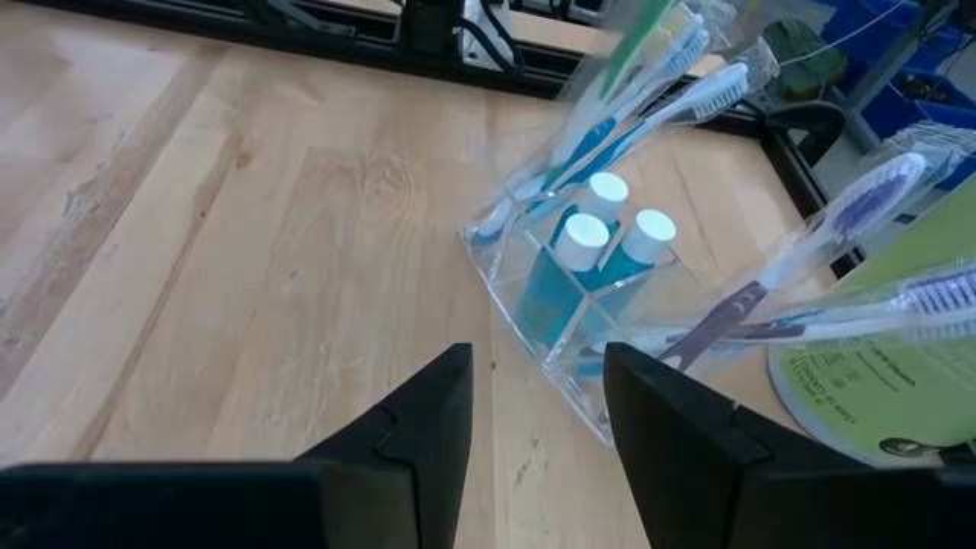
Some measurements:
Euclidean distance to the toothbrush seen at (876, 192) from fingertips: 12.7 cm
